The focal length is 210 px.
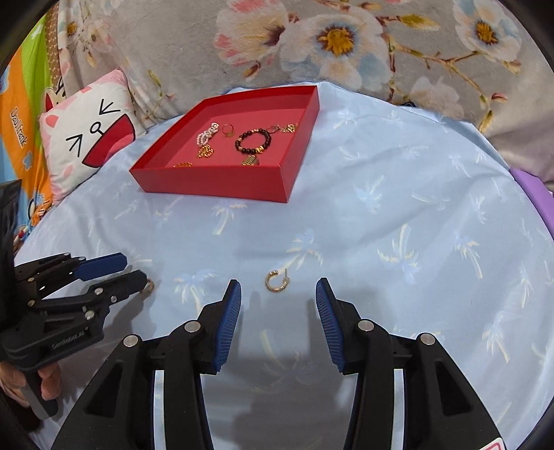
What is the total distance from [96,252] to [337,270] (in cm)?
30.0

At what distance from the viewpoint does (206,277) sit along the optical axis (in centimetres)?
17.4

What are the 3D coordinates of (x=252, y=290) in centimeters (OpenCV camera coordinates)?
(-2.0, 4.4, 16.2)

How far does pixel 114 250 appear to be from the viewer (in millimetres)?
212

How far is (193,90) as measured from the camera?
1.445ft

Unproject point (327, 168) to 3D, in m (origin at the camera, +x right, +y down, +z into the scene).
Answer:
(0.060, -0.079, 0.252)

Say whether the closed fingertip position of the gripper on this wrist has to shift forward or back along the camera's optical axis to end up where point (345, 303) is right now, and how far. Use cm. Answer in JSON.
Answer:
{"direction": "back", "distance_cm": 3.5}

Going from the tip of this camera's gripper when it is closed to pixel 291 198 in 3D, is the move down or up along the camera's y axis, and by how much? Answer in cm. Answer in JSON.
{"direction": "up", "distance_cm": 7.4}

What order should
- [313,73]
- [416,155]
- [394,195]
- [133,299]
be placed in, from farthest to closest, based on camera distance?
[313,73] > [416,155] > [394,195] > [133,299]

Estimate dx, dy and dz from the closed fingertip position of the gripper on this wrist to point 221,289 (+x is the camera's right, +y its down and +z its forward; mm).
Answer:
(-47, 9, 36)

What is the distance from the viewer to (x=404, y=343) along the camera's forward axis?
0.068 metres

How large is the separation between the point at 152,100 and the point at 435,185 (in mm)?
726

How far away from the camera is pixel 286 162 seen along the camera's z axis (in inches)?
7.87

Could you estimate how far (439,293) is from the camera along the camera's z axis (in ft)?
0.433

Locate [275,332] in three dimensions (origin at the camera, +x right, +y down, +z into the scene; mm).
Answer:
(-2, 69, 136)

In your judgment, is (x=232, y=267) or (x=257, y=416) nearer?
(x=257, y=416)

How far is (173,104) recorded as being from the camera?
481mm

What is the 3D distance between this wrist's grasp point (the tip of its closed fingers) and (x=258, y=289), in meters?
0.036

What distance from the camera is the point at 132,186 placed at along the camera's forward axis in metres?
0.316

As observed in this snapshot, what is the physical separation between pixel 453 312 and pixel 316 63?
45.2cm

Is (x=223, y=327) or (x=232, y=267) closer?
(x=223, y=327)

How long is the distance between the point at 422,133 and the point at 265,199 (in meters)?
0.264

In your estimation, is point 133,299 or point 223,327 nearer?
point 223,327

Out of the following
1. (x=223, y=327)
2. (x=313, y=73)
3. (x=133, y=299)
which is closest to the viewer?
(x=223, y=327)

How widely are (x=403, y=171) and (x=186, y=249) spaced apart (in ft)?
0.860

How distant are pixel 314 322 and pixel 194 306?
3.71 inches

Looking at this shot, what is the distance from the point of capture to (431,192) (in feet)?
0.678
